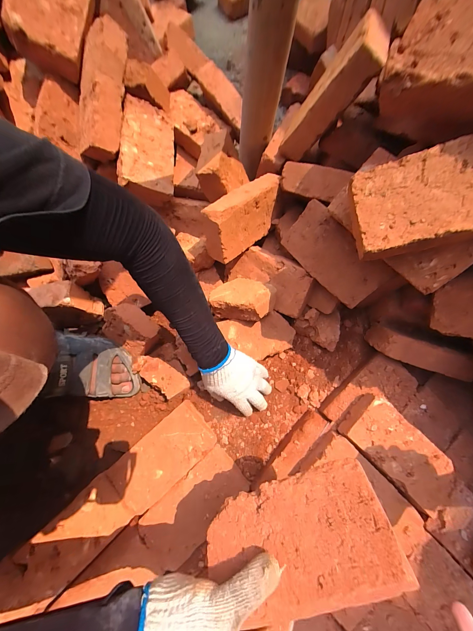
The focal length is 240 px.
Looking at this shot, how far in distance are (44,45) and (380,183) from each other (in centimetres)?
58.3

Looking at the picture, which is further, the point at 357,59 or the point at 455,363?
the point at 455,363

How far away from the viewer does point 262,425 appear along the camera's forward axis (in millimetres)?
540

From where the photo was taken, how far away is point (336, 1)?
0.597m

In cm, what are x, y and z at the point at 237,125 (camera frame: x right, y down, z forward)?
(0.1, -46.4, 58.7)

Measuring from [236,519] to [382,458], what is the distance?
30.4cm

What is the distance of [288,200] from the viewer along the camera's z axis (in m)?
0.522

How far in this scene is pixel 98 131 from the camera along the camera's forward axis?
17.01 inches

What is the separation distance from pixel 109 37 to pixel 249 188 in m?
0.327

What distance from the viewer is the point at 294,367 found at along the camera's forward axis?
56.7 centimetres

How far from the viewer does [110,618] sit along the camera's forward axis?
223 mm

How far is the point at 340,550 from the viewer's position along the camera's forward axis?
23.5 cm

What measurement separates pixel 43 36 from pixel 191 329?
538 millimetres

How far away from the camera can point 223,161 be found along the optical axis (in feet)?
1.437

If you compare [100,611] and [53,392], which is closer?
[100,611]

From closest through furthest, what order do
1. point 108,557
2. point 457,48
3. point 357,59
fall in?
point 457,48, point 357,59, point 108,557

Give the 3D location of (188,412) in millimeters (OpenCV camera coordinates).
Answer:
(-97, 193, 476)

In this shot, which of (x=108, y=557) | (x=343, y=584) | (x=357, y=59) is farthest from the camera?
(x=108, y=557)

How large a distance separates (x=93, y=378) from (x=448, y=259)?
62.1cm

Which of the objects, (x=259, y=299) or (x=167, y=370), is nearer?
(x=259, y=299)

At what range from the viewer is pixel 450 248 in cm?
32.3

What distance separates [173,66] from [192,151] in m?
0.210

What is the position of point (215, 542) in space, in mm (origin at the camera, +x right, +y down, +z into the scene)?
(-25, 271, 287)
